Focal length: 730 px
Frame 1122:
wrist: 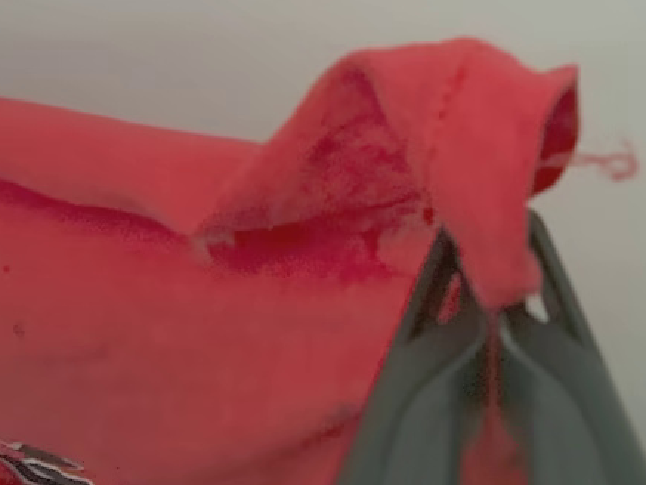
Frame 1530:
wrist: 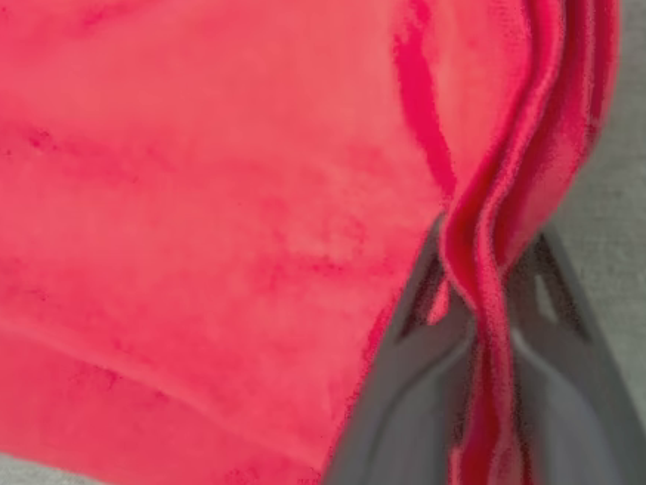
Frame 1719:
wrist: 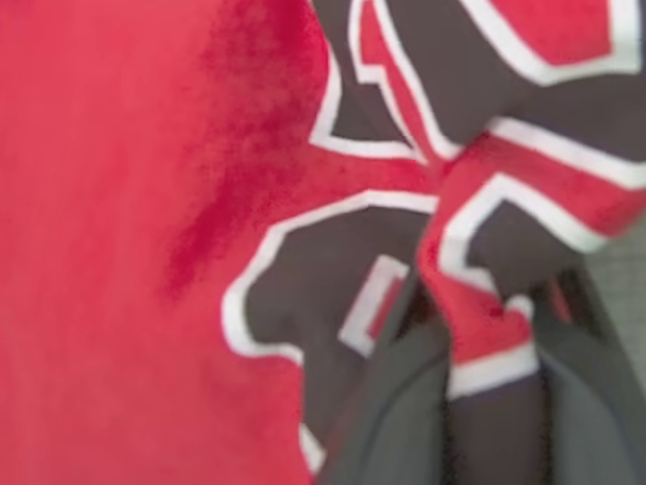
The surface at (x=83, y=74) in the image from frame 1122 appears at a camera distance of 30.5 centimeters.
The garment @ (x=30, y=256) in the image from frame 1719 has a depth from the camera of 15.8 centimeters.
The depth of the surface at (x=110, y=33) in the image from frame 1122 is 28.7 centimeters.
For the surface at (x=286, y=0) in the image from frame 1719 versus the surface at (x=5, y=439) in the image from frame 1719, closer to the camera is the surface at (x=286, y=0) in the image from frame 1719.
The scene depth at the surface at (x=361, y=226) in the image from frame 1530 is 14.0 centimeters.
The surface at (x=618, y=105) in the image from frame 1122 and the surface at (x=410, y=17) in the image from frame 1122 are 7.8 centimeters apart.
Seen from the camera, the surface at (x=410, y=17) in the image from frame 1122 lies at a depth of 24.0 centimeters.
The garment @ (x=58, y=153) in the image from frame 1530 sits 18.4 centimeters from the camera.
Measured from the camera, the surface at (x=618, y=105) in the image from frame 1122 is 23.3 centimeters away.
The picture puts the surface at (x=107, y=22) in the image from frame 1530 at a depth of 16.8 centimeters.
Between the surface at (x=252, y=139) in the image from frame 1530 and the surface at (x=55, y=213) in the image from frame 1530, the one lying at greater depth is the surface at (x=55, y=213) in the image from frame 1530.
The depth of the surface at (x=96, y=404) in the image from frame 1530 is 19.7 centimeters.
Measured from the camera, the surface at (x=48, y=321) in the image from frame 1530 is 19.3 centimeters away.
